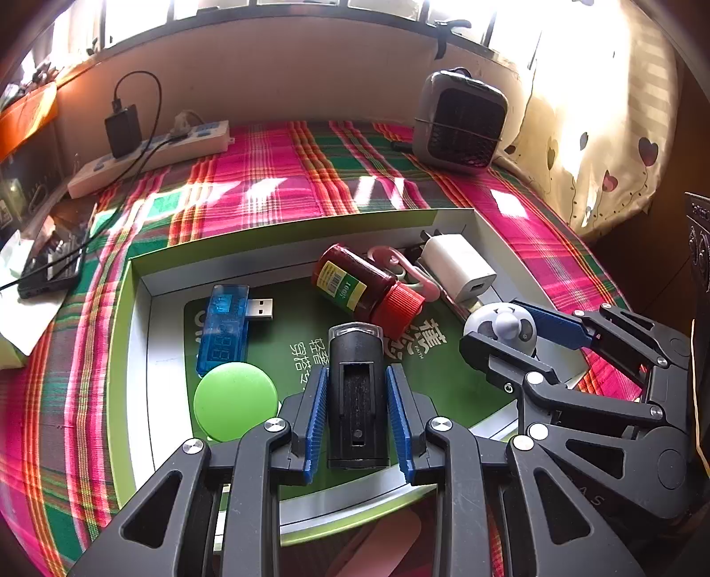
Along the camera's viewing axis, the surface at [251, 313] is 13.9 cm out.
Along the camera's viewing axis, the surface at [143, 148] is 24.2 cm out.
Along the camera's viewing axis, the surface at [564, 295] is 20.7 cm out.
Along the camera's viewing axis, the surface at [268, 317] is 14.2 cm out.
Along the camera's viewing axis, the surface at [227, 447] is 7.0 cm out.
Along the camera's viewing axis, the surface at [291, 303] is 15.7 cm out.
